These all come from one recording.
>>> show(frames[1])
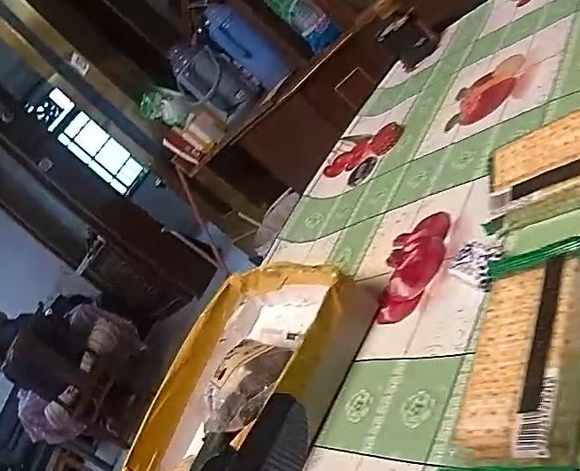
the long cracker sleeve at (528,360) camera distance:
0.188 m
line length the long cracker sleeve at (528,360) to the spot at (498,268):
0.067 m
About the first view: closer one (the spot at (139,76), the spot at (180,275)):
the spot at (139,76)
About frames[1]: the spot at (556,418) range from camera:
0.166 m
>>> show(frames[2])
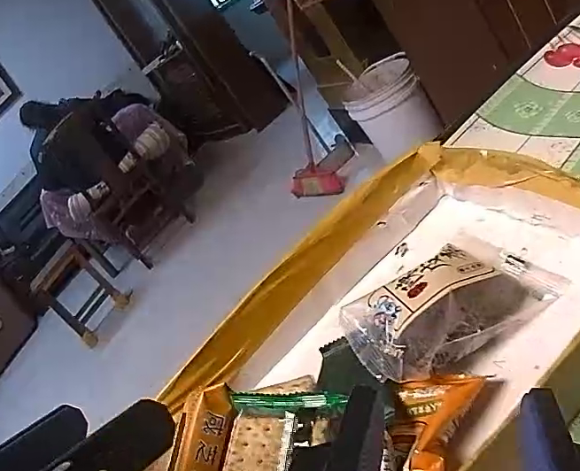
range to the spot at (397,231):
0.346 m
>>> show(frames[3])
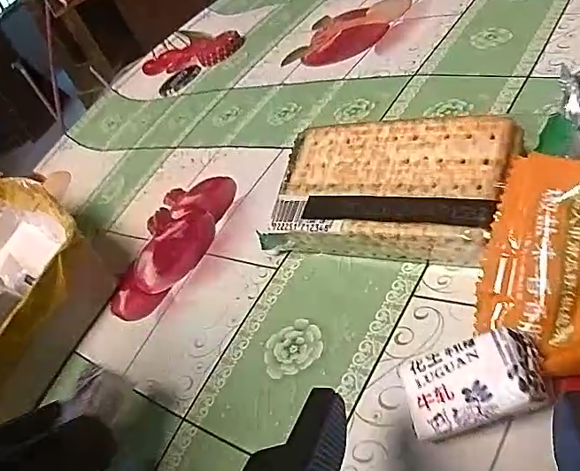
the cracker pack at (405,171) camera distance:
0.176 m
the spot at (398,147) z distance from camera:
0.182 m
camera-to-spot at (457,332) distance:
0.154 m
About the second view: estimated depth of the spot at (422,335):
0.230 m
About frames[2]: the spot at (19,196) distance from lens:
4.397 m
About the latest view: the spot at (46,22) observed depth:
2.030 m
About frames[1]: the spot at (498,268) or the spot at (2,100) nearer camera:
the spot at (498,268)
